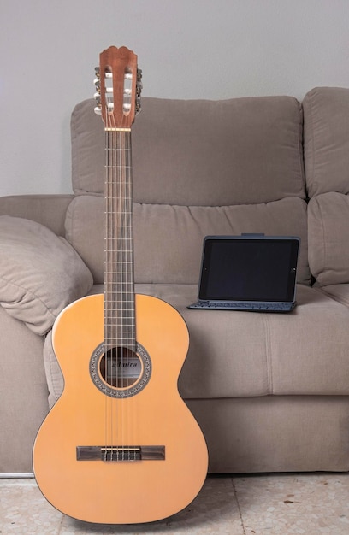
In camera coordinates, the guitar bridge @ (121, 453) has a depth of 207.0 centimetres.
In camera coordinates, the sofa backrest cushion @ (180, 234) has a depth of 281.2 centimetres.
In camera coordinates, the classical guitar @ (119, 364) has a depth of 209.7 centimetres.
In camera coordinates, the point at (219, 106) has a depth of 293.4 centimetres.
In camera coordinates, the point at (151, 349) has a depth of 209.2 centimetres.
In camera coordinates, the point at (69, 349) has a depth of 208.3 centimetres.
